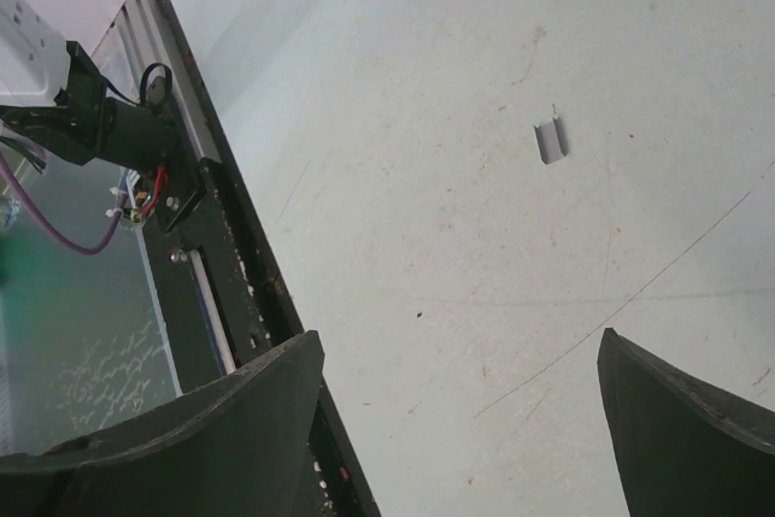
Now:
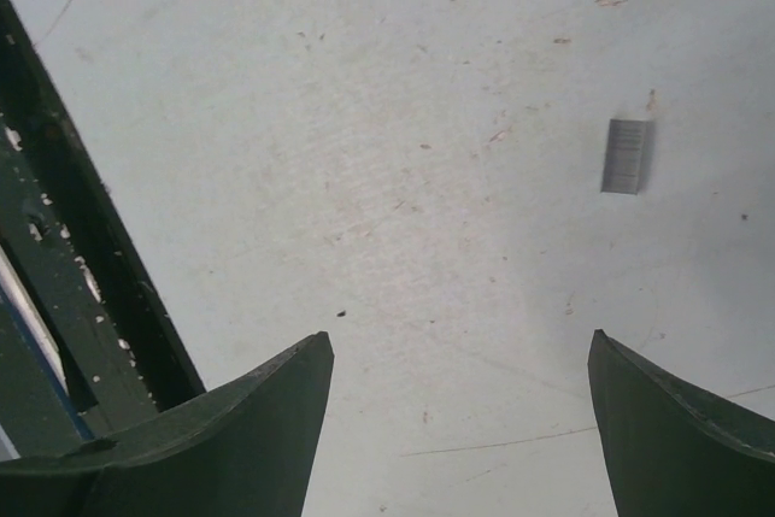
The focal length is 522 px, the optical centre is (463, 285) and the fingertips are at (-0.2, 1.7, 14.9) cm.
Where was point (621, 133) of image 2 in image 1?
[544, 131]
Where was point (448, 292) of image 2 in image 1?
[479, 267]
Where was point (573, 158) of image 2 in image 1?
[525, 156]
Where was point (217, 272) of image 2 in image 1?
[347, 322]
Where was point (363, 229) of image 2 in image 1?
[424, 253]
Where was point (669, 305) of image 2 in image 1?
[613, 208]
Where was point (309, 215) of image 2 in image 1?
[394, 259]
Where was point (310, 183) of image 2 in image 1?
[394, 240]
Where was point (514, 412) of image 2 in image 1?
[543, 337]
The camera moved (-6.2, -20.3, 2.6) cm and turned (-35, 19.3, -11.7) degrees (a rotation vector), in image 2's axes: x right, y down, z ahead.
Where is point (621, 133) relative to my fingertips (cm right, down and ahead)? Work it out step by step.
Match in image 1: (544, 131)
Lens distortion: small
With the camera's turn undone = (544, 131) rotated by (35, -19.3, 11.7) degrees = (447, -350)
Disparity in y = -350 - 133 = -483 px
Pixels from centre = -350 - 285 = -635 px
Depth = (focal length * move down - pixels from centre * move ahead) / disparity = (522 * (-20.3) - (-635) * 2.6) / (-483) = (-10596.6 - (-1651)) / (-483) = -8945.6 / (-483) = 18.5 cm
Right of the camera = (x - centre x) * depth / focal length = (621 - 463) * 18.5 / 522 = 5.6 cm
Down from the camera = (y - centre y) * depth / focal length = (133 - 285) * 18.5 / 522 = -5.4 cm
From the fingertips = (right, down, depth) - fingertips = (5.6, -5.4, 18.5) - (-0.2, 1.7, 14.9) = (5.8, -7.1, 3.6) cm
Would closing now pinch that exact spot? no
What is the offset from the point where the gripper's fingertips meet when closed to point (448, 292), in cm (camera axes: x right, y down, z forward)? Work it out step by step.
Match in image 1: (479, 267)
Lens distortion: small
With the camera's turn undone = (479, 267) rotated by (35, -19.3, 11.7) degrees = (319, -138)
Disparity in y = -138 - 292 = -430 px
Pixels from centre = -138 - 285 = -423 px
Depth = (focal length * move down - pixels from centre * move ahead) / disparity = (522 * (-20.3) - (-423) * 2.6) / (-430) = (-10596.6 - (-1099.8)) / (-430) = -9496.8 / (-430) = 22.1 cm
Right of the camera = (x - centre x) * depth / focal length = (448 - 463) * 22.1 / 522 = -0.6 cm
Down from the camera = (y - centre y) * depth / focal length = (292 - 285) * 22.1 / 522 = 0.3 cm
From the fingertips = (right, down, depth) - fingertips = (-0.6, 0.3, 22.1) - (-0.2, 1.7, 14.9) = (-0.4, -1.4, 7.2) cm
Would closing now pinch that exact spot? no
